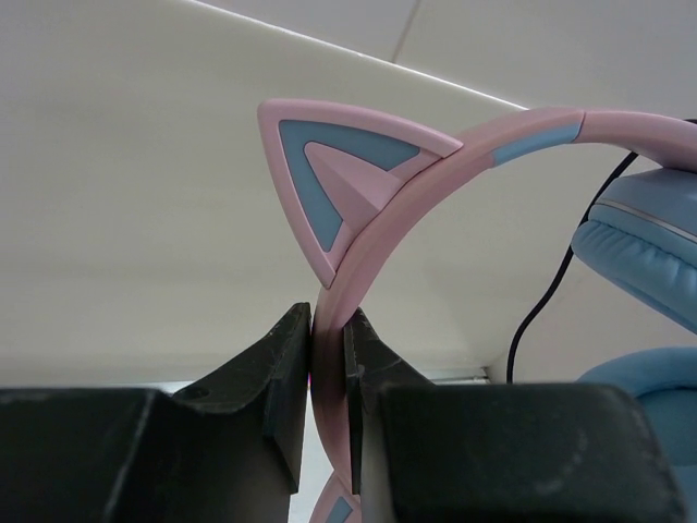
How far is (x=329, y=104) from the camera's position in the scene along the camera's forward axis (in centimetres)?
10.8

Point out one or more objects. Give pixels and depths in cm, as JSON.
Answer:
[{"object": "cat ear", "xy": [338, 173], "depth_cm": 11.2}, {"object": "pink headband", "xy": [523, 137], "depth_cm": 11.0}]

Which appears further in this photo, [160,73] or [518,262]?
[518,262]

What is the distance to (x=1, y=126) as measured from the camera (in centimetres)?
34.6

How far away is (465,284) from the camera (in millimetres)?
703

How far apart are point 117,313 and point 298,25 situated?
0.41m

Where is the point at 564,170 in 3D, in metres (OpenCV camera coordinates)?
(0.283, -0.129, 0.562)

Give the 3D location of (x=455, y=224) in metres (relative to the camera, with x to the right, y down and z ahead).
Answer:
(0.143, -0.058, 0.585)

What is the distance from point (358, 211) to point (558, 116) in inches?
2.28

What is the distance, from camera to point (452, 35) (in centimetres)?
40.4

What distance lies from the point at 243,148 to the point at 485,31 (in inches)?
10.29

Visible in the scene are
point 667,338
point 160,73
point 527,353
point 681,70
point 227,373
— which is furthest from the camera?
point 527,353

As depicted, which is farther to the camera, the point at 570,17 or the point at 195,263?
the point at 195,263

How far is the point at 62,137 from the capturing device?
1.196 ft

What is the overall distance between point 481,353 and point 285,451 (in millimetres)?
903

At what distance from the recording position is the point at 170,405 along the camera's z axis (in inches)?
1.53

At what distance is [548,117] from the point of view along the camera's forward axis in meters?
0.11

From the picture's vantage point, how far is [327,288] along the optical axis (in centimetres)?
12.2
